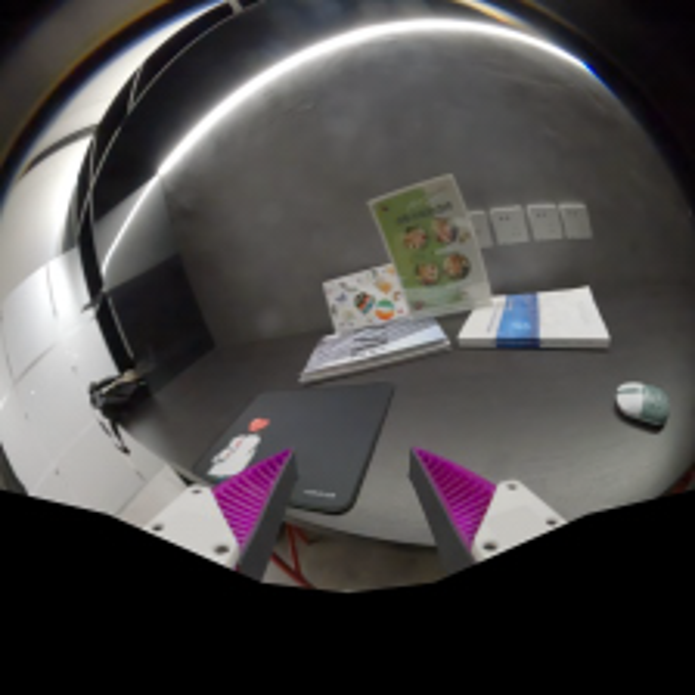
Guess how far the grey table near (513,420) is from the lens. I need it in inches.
approximately 10.8 in
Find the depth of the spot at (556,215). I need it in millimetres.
approximately 447 mm
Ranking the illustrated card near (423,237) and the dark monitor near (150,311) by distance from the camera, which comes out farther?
the dark monitor
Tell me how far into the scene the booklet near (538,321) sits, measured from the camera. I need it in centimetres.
approximately 41.4 cm
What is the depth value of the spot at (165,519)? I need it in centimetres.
approximately 6.5 cm
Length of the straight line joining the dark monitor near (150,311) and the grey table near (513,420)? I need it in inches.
approximately 46.4 in
